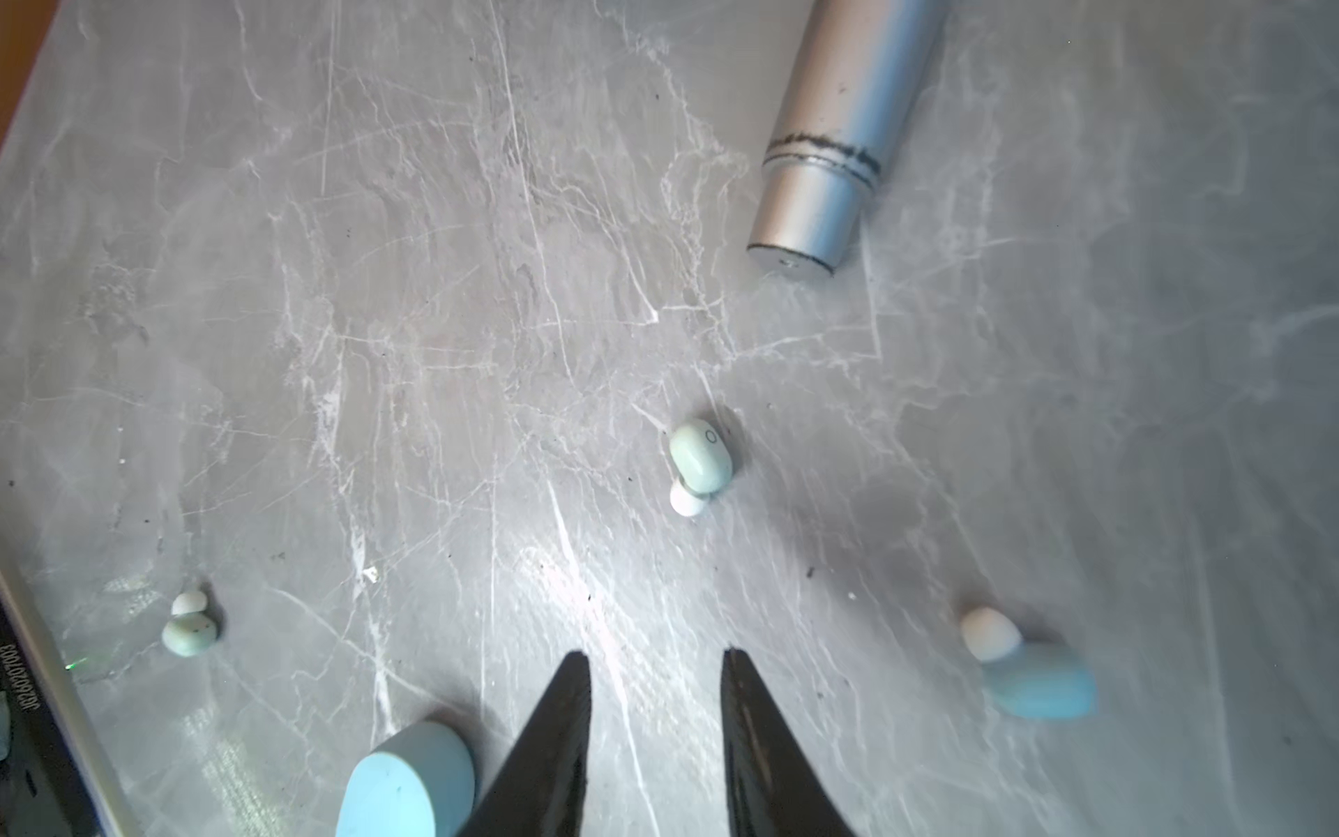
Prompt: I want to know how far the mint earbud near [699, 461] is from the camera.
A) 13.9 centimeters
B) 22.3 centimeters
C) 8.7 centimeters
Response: A

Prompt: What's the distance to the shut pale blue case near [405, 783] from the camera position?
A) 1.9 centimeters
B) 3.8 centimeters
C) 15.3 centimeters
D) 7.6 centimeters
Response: C

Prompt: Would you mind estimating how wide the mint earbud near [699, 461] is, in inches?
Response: 0.7 inches

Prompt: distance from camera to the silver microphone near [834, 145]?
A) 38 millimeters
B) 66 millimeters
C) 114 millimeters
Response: C

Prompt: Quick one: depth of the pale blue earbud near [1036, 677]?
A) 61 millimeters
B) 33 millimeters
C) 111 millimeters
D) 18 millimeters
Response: C

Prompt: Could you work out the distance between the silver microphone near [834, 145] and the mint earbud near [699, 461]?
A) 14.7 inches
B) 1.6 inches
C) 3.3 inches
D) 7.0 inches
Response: C

